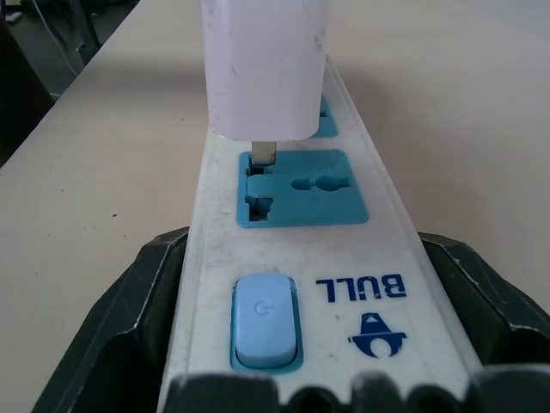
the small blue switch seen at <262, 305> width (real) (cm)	1.1
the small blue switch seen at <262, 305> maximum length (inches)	0.7
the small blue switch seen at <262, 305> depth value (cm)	6.7
